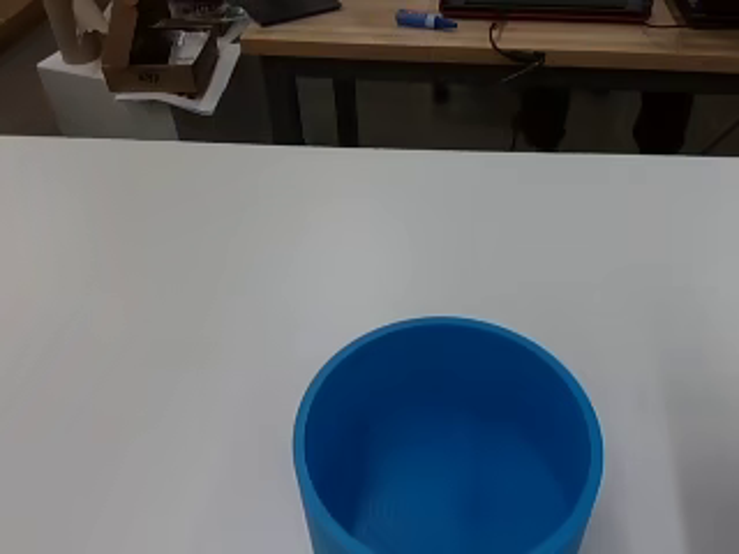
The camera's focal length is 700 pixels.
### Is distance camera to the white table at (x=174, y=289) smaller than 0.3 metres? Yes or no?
No

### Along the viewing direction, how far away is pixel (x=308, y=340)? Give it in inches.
The depth is 22.5 inches.

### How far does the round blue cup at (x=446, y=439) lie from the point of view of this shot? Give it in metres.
Roughly 0.468 metres from the viewpoint.

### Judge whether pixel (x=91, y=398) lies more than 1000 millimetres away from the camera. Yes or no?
No

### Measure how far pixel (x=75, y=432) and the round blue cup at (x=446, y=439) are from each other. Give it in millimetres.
Estimated: 273 millimetres.

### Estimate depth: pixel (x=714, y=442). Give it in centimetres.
It's about 48.5 centimetres away.

